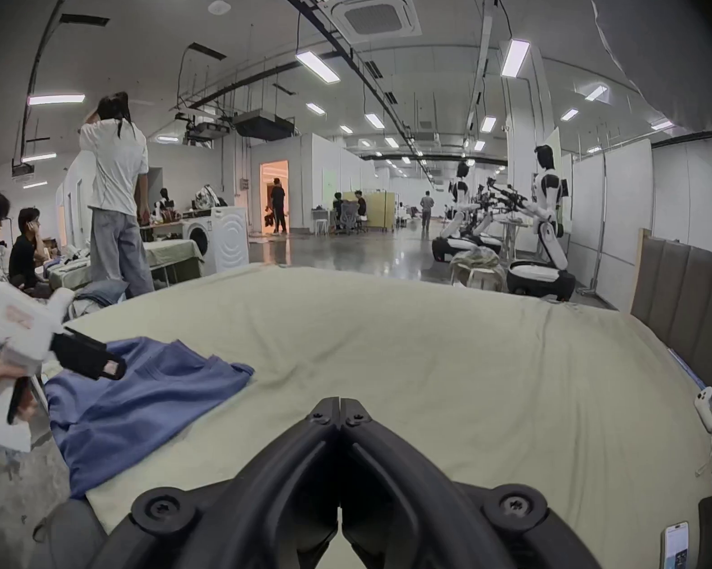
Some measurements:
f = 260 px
From the camera's viewpoint, the closer of the surface at (256, 193) and the surface at (539, 285) is the surface at (539, 285).
The surface at (418, 84) has a depth from the camera of 564 cm.
Of the surface at (489, 138) and the surface at (284, 346), the shallower in depth is the surface at (284, 346).
The camera depth at the surface at (341, 137) is 745 cm.
Straight-line distance, the surface at (284, 346) to the surface at (227, 171): 786 cm.
Measured in 3D, the distance from the surface at (489, 138) to the surface at (256, 193) is 720 cm.
Looking through the camera, the surface at (227, 171) is about 654 cm away.
Going straight from the surface at (418, 84) to the surface at (539, 285) covers 661 cm.
